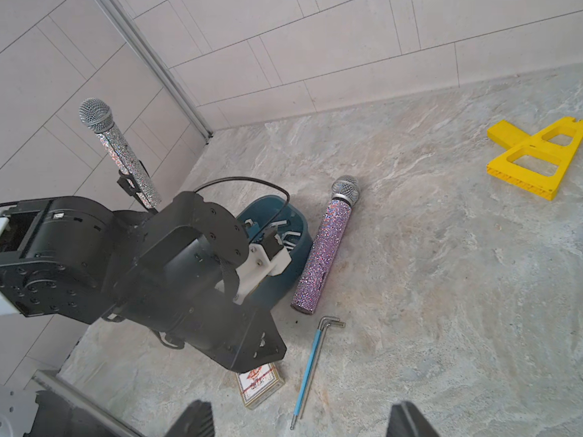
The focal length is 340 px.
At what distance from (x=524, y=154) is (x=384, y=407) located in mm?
390

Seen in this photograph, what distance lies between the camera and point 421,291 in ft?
1.48

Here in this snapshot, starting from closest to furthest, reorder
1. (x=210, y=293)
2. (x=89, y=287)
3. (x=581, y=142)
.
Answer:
(x=89, y=287), (x=210, y=293), (x=581, y=142)

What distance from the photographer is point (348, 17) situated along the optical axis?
664 millimetres

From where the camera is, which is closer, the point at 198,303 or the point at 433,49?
the point at 198,303

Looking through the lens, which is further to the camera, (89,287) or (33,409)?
(33,409)

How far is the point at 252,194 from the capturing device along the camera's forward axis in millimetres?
763

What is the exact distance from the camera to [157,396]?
1.836 ft

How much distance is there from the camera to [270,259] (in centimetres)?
39.0

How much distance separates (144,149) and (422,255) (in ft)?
2.60

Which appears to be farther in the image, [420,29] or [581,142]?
[420,29]

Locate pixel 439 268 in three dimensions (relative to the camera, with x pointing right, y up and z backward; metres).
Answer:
(0.203, -0.064, -0.455)

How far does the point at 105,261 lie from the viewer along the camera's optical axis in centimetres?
26.9

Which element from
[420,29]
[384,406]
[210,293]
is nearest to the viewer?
[210,293]

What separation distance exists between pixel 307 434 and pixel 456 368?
194 mm

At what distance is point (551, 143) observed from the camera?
466mm

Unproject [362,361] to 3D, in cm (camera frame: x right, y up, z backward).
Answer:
(9.2, -17.3, -43.4)

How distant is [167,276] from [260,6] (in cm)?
65.0

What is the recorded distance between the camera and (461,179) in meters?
0.52

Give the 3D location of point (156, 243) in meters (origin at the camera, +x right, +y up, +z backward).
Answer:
(-0.103, -0.018, -0.263)

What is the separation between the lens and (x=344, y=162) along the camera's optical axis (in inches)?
26.54

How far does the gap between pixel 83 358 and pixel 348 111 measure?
753 millimetres

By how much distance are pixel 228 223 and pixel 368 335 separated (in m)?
0.26
